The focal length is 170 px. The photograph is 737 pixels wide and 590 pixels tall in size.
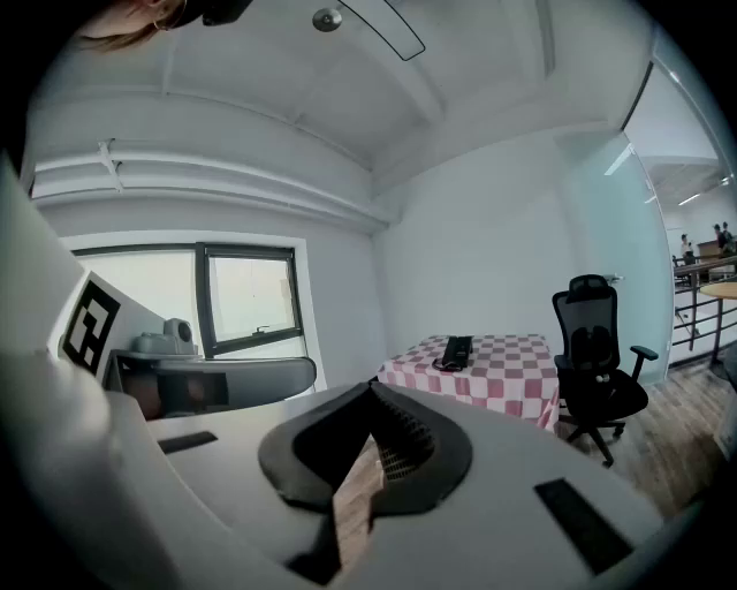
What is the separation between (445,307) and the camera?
1792 mm

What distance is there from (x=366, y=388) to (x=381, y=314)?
2280 mm

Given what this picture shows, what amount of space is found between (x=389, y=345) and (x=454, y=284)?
3.854 feet

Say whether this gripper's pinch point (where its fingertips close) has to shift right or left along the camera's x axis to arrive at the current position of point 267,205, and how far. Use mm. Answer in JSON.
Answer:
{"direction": "left", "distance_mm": 855}

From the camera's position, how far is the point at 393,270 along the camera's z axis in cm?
220.8

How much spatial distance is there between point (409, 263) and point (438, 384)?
1.551 metres

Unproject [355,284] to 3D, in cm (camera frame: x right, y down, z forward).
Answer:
(-16.9, -12.7, 205.7)

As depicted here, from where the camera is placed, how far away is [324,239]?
1.800 meters

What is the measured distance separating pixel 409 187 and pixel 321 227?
3.957 ft

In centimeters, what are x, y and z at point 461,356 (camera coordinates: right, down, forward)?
(42.3, 28.6, 72.5)

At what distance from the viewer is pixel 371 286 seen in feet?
7.462

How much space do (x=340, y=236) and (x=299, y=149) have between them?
1168 mm

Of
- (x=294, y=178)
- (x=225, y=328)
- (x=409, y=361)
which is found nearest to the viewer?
(x=409, y=361)

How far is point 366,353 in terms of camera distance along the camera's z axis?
2.047 metres

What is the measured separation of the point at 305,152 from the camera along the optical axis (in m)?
1.648

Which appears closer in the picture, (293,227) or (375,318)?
(293,227)

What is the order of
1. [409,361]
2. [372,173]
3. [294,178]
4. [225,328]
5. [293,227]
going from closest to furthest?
[409,361] < [294,178] < [225,328] < [293,227] < [372,173]

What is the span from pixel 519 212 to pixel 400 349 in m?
2.036

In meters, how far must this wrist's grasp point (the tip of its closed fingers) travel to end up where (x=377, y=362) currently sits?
2.215

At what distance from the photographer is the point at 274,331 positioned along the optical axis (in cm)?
159.3

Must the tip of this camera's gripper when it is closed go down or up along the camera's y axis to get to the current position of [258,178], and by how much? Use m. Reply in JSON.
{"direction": "up", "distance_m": 0.883}

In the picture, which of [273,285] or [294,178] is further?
[273,285]

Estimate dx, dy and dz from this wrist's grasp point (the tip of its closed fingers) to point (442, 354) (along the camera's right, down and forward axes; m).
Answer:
(0.424, 0.286, 0.813)

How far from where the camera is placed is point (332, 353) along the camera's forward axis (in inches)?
66.21

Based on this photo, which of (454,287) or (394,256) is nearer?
(454,287)

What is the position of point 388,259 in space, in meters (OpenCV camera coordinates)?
(0.252, -0.458, 2.244)

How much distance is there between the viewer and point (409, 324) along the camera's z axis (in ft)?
6.883
